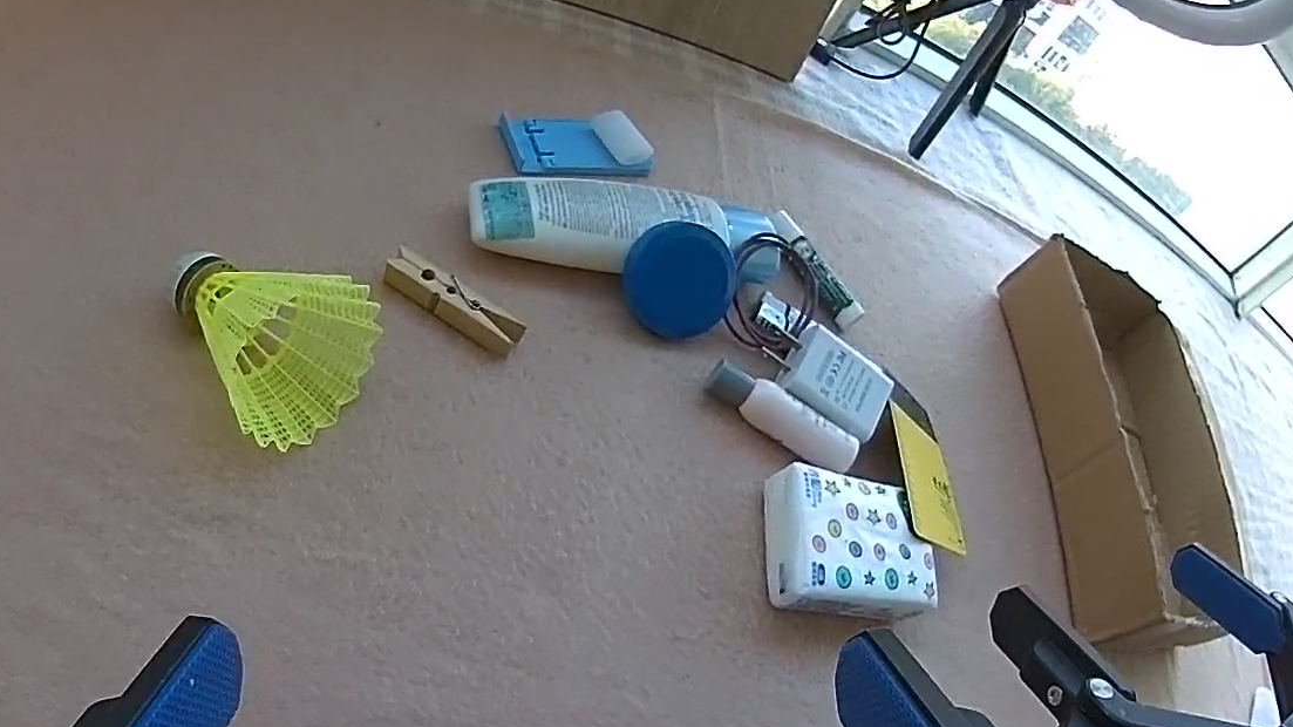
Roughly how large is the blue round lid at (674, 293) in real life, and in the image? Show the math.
True span ~ 5.1 cm
Endpoints: (667, 340), (687, 222)
Span in pixels = sqrt((687 - 667)**2 + (340 - 222)**2) = 120 px
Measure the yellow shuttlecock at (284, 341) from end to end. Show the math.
True span ~ 5.9 cm
Endpoints: (277, 450), (290, 273)
Span in pixels = sqrt((290 - 277)**2 + (450 - 273)**2) = 177 px
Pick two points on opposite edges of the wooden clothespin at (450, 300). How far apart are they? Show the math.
True span ~ 6.1 cm
Endpoints: (386, 259), (516, 343)
Span in pixels = sqrt((516 - 386)**2 + (343 - 259)**2) = 155 px
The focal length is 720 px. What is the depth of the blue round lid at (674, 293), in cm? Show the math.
Distance = focal length * true span / span in pixels = 720 * 5.1 / 120 = 30.6 cm
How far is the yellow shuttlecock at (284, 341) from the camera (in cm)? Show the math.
Distance = focal length * true span / span in pixels = 720 * 5.9 / 177 = 24.0 cm
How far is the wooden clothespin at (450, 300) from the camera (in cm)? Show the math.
Distance = focal length * true span / span in pixels = 720 * 6.1 / 155 = 28.3 cm
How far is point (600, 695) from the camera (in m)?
0.230
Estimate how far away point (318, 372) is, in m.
0.245
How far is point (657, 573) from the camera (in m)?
0.257
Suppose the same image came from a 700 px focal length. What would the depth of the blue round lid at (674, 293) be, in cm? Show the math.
Distance = focal length * true span / span in pixels = 700 * 5.1 / 120 = 29.7 cm
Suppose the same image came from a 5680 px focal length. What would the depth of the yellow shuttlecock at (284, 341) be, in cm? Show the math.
Distance = focal length * true span / span in pixels = 5680 * 5.9 / 177 = 189.3 cm
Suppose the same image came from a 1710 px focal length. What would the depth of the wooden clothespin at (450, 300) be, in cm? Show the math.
Distance = focal length * true span / span in pixels = 1710 * 6.1 / 155 = 67.3 cm
